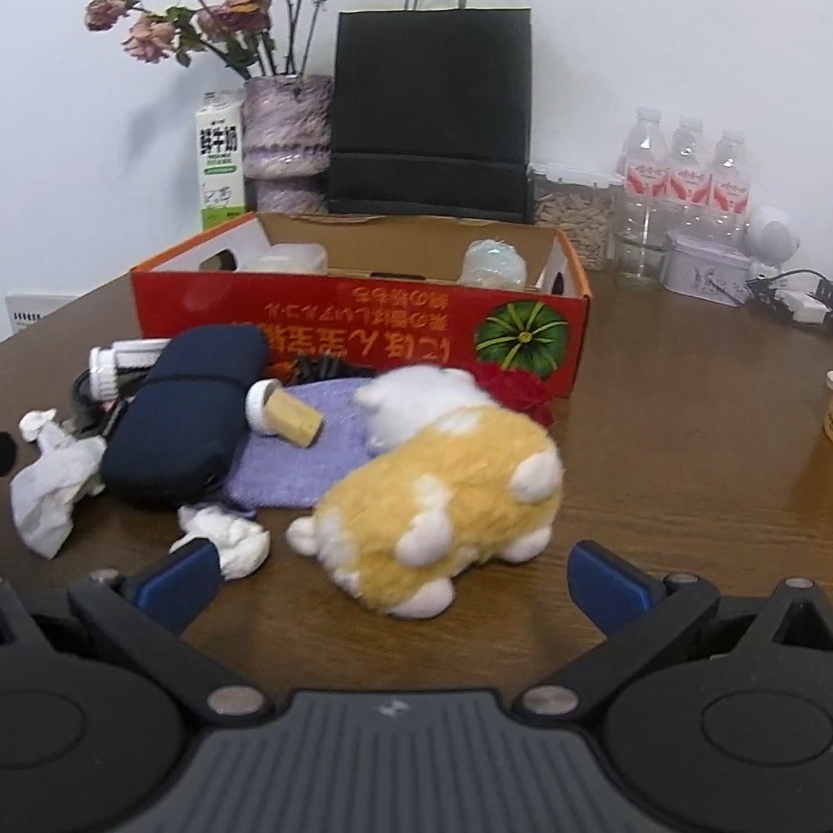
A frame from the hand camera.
The horizontal direction the purple cloth at pixel (276, 474) must move in the image to reach the yellow-white plush toy at pixel (472, 490) is right.
The purple cloth at pixel (276, 474) is the target; the vertical direction the red cardboard box at pixel (388, 305) needs to travel in the image is down.
Vertical direction in the photo, the yellow-white plush toy at pixel (472, 490) to the red cardboard box at pixel (388, 305): up.
toward the red cardboard box at pixel (388, 305), the camera-relative depth direction for the yellow-white plush toy at pixel (472, 490): farther
